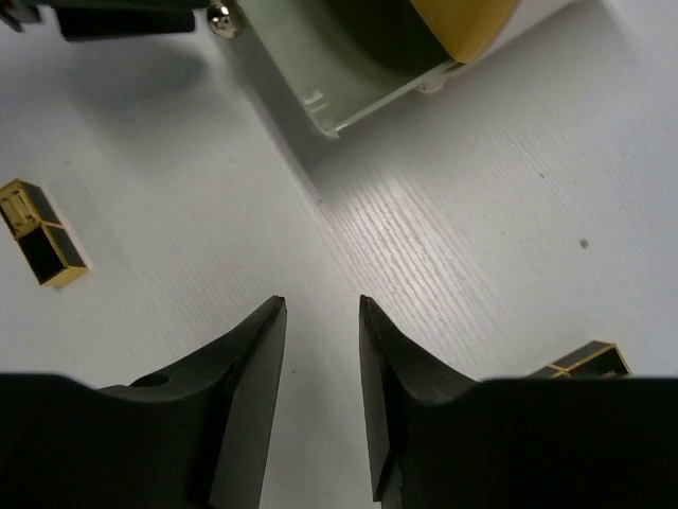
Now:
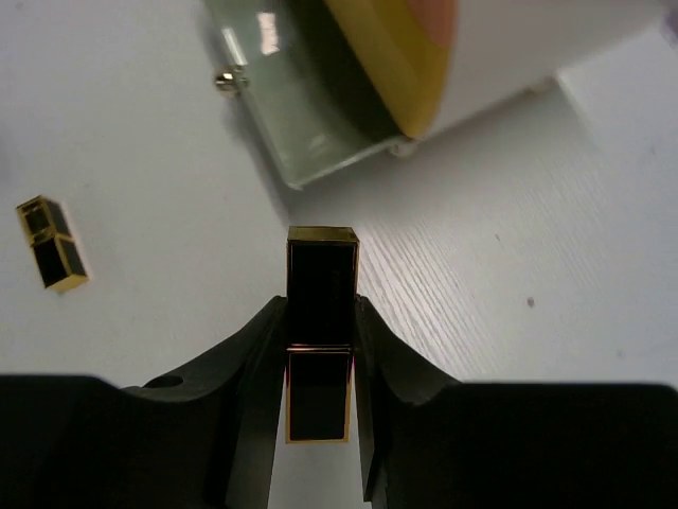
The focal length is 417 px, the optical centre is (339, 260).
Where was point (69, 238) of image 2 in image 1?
[58, 225]
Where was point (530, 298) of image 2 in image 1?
[583, 239]
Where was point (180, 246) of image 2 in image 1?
[188, 221]
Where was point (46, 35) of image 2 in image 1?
out of view
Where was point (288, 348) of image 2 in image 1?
moved
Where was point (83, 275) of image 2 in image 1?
[81, 266]
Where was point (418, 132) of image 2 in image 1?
[475, 52]
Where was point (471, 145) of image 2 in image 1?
[504, 74]
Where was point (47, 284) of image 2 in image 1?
[41, 280]
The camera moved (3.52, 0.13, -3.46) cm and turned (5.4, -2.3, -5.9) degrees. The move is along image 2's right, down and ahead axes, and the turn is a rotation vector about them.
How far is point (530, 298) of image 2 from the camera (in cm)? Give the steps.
In image 1: (583, 239)
Lens distortion: small
With the camera's turn undone = (583, 239) rotated by (-5.4, 2.3, 5.9) degrees = (606, 305)
Shift in x = 606 - 530 = 76 px
Pixels from centre = 606 - 339 = 267 px
Depth = (focal length * move right - pixels from centre * move ahead) / shift = (417 * 3.52 - 267 * (-3.46)) / 76 = (1467.84 - (-923.82)) / 76 = 2391.66 / 76 = 31.5 cm
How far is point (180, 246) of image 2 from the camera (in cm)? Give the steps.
In image 1: (188, 221)
Lens distortion: small
With the camera's turn undone = (188, 221) rotated by (-5.4, 2.3, 5.9) degrees = (210, 246)
Shift in x = 210 - 180 = 30 px
Pixels from centre = 210 - 339 = -129 px
Depth = (focal length * move right - pixels from centre * move ahead) / shift = (417 * 3.52 - (-129) * (-3.46)) / 30 = (1467.84 - 446.34) / 30 = 1021.5 / 30 = 34.0 cm
